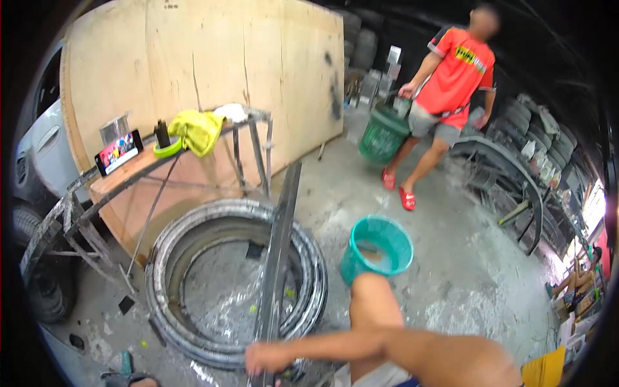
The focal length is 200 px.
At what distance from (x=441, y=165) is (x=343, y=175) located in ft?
4.28

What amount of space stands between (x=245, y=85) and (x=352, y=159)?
1094 millimetres

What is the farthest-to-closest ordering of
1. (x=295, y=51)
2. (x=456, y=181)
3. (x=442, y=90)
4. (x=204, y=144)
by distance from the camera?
(x=456, y=181) → (x=295, y=51) → (x=442, y=90) → (x=204, y=144)

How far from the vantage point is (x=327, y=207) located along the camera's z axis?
1199 millimetres

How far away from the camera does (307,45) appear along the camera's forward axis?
99.9 centimetres

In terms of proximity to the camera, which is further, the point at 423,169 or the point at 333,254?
the point at 423,169

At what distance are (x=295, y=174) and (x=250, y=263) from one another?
469 mm

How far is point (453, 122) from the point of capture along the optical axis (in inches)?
37.30

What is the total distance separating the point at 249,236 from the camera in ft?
2.95

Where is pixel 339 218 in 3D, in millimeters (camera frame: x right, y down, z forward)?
(131, 88, 1141)

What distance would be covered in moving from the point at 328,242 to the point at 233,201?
52.2 centimetres

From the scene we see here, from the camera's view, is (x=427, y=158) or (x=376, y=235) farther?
(x=427, y=158)

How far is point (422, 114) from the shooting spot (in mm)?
975

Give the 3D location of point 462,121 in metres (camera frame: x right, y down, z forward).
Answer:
(0.920, -0.513, 0.919)

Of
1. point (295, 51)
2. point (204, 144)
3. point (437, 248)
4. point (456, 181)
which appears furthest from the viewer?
point (456, 181)

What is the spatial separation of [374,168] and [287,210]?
113.3 centimetres

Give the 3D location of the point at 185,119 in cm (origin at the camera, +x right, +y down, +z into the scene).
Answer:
(-36.8, -23.5, 42.8)

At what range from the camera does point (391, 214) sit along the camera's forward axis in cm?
124.1

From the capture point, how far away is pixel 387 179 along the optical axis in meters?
1.44

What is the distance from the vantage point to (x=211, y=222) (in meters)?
0.86

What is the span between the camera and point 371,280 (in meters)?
0.50

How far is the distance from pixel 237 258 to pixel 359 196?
34.49 inches

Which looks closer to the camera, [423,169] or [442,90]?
[442,90]
